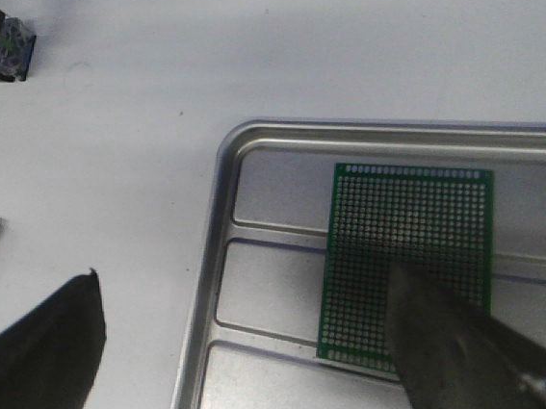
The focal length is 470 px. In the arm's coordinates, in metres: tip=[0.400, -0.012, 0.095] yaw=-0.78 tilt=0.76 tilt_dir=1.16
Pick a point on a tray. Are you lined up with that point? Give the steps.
Tray: at (249, 363)
Where the gripper would land if lowered straight down: (316, 319)
Error right in the image ≈ -0.030 m
Error up in the image ≈ -0.017 m
Image right, in the arm's axes = (cos(yaw), sin(yaw)) = (cos(-0.78), sin(-0.78)) = (0.711, -0.703)
Image up, in the arm's axes = (-sin(yaw), cos(yaw)) = (0.703, 0.711)
Move = error right × image right + error up × image up = -0.030 × (0.711, -0.703) + (-0.017) × (0.703, 0.711) = (-0.033, 0.009) m
New position = tip + move = (0.400, -0.012) + (-0.033, 0.009) = (0.367, -0.003) m
Distance to move = √((-0.033)² + 0.009²) = 0.034 m
Lined up (within 0.02 m)? 0.034 ≥ 0.02, so no
